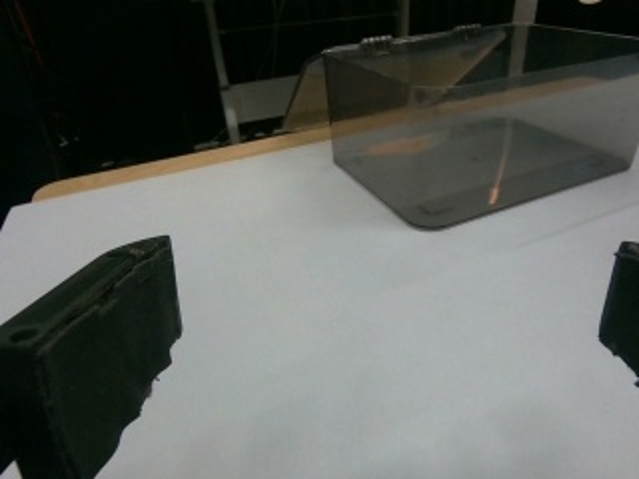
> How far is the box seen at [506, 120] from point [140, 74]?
158.8cm.
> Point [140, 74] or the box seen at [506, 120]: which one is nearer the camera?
The box seen at [506, 120].
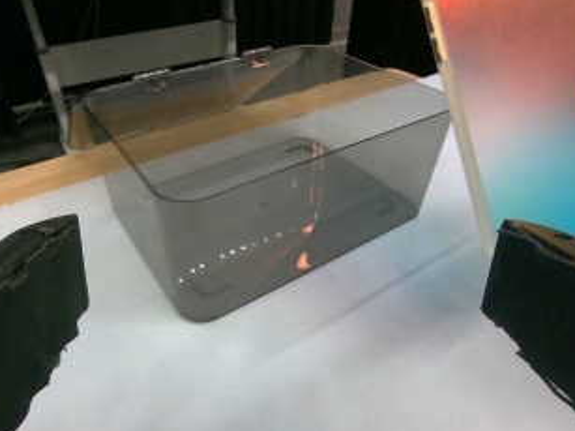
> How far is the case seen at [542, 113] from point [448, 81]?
4.0cm.
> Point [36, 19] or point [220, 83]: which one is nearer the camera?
Point [220, 83].
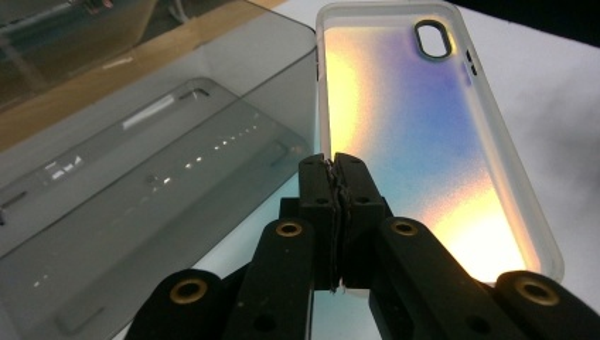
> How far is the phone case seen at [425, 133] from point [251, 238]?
13.4cm.
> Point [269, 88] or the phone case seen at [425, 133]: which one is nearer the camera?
The phone case seen at [425, 133].
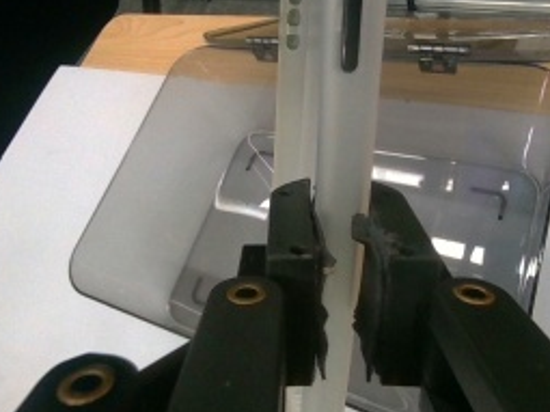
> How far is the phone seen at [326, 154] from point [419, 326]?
3.4cm.
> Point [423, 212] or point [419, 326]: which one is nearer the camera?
Point [419, 326].
